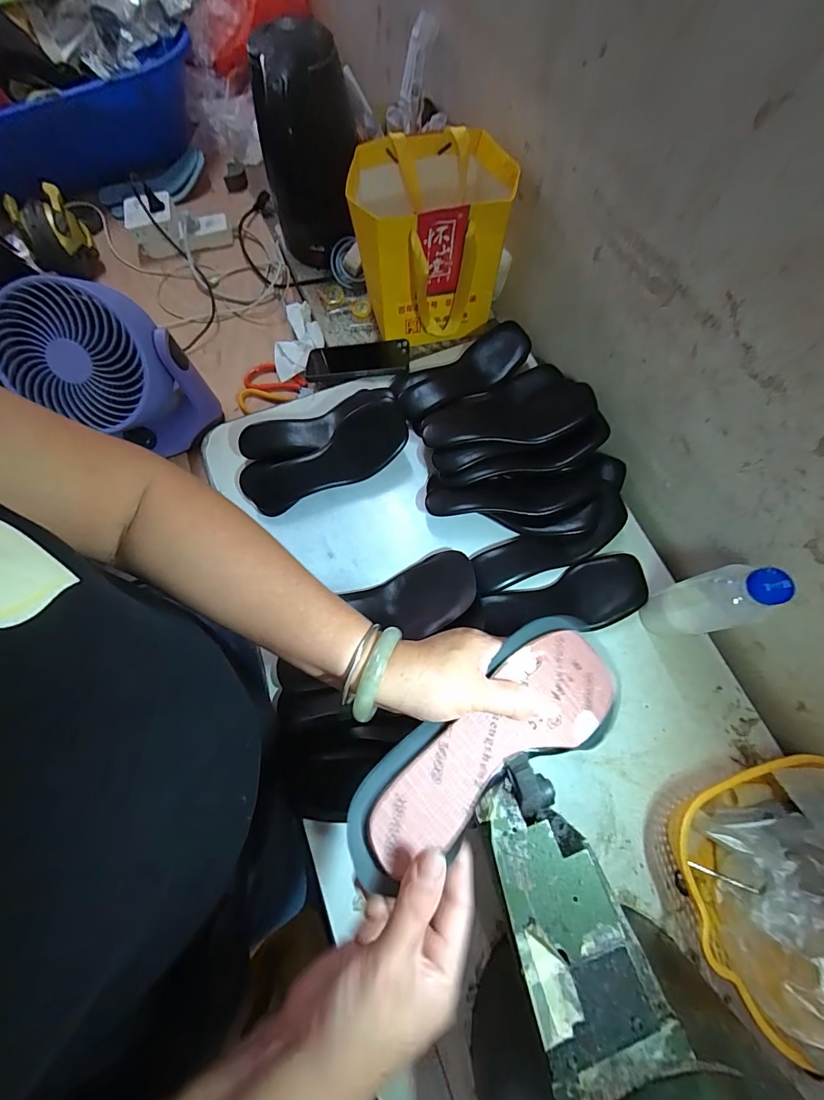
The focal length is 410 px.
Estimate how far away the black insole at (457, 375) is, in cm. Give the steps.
Opposite edges: (401, 408), (528, 337)
Actual span parallel to the image plane ≈ 21.1 cm
Span in the image = √((528 - 401)² + (408 - 337)²) = 145 px
Depth = focal length · actual span / span in the image = 410 · 21.1 / 145 = 59.7 cm
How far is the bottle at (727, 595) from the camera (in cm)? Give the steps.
Opposite edges: (644, 625), (791, 578)
Actual span parallel to the image plane ≈ 16.0 cm
Span in the image = √((791 - 644)² + (625 - 578)²) = 154 px
Depth = focal length · actual span / span in the image = 410 · 16.0 / 154 = 42.6 cm
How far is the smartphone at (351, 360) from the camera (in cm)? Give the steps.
Opposite edges: (304, 370), (410, 353)
Actual span parallel to the image plane ≈ 16.6 cm
Span in the image = √((410 - 304)² + (370 - 353)²) = 107 px
Depth = focal length · actual span / span in the image = 410 · 16.6 / 107 = 63.6 cm
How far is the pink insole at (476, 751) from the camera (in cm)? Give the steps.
Opposite edges: (348, 851), (604, 654)
Actual span parallel to the image plane ≈ 23.2 cm
Span in the image = √((604 - 348)² + (851 - 654)²) = 323 px
Depth = focal length · actual span / span in the image = 410 · 23.2 / 323 = 29.4 cm
